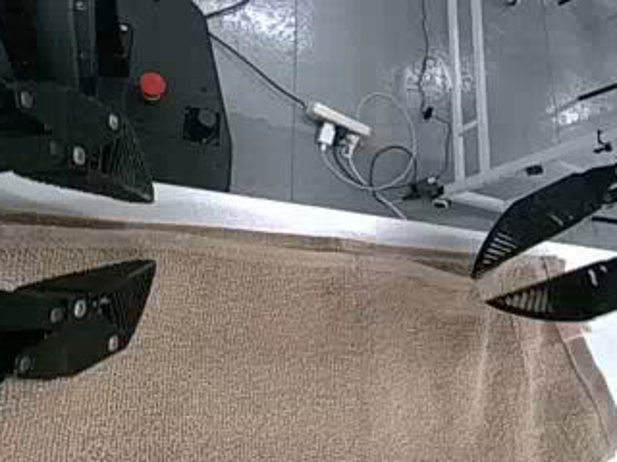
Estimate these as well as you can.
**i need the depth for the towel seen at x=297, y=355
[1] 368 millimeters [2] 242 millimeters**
[2] 242 millimeters

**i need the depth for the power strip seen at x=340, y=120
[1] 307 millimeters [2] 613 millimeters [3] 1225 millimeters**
[3] 1225 millimeters

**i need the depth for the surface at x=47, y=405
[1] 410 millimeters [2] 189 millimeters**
[2] 189 millimeters

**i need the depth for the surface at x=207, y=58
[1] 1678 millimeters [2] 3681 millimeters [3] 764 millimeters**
[3] 764 millimeters

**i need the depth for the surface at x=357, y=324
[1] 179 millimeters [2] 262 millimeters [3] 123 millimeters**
[2] 262 millimeters

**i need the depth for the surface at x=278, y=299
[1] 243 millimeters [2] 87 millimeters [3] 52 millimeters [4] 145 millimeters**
[1] 243 millimeters

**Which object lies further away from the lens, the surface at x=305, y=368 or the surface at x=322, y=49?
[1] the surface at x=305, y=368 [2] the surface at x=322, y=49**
[2] the surface at x=322, y=49

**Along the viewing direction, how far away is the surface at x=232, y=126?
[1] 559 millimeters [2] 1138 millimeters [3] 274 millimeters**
[2] 1138 millimeters

